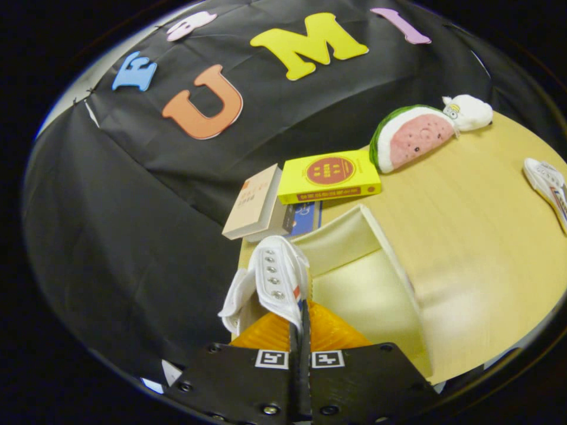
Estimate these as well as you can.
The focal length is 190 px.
The actual length of the yellow book at pixel (338, 175) is close to 26.4 cm.
